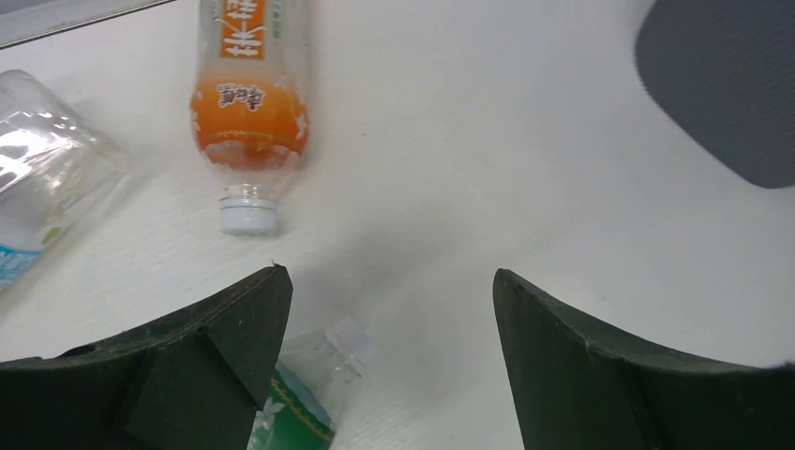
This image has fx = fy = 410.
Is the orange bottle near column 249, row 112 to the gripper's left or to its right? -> left
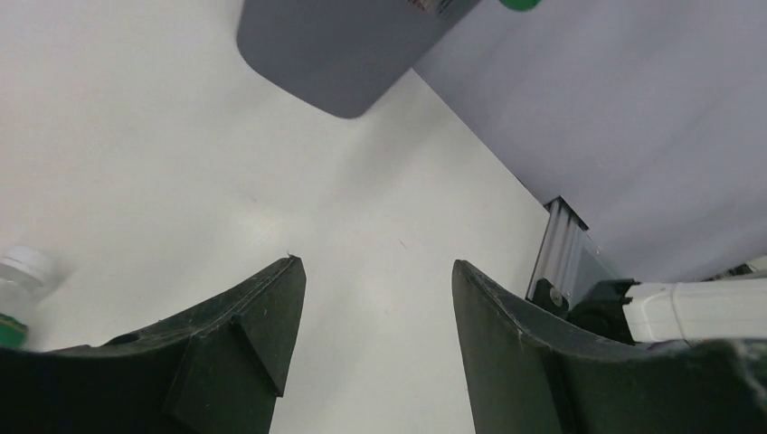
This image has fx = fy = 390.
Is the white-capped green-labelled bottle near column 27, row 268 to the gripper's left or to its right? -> left
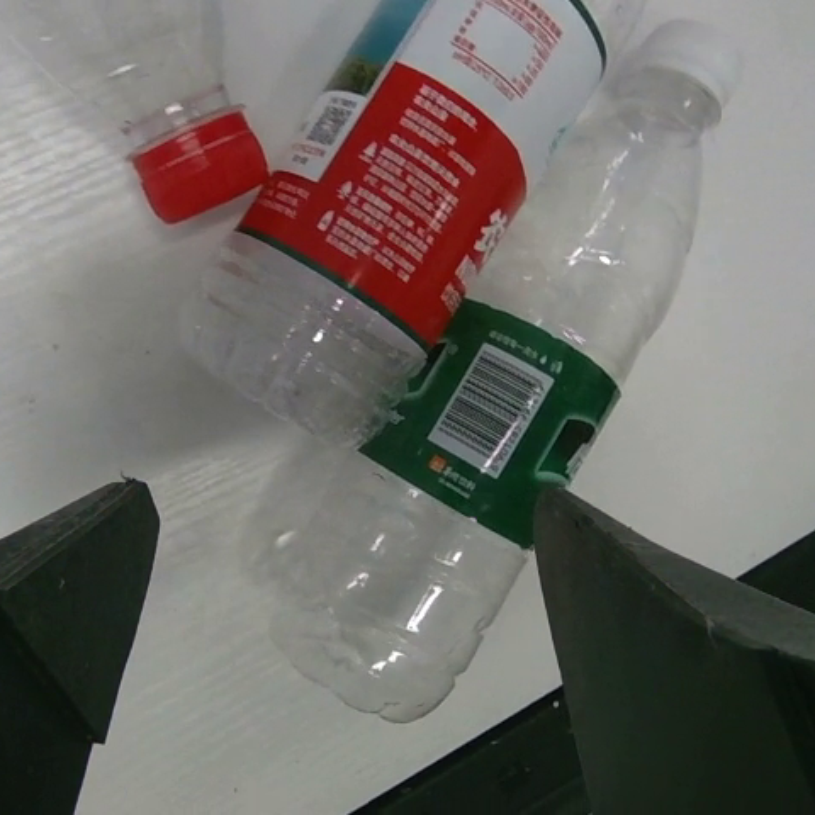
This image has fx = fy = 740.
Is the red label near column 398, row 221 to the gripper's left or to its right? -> right
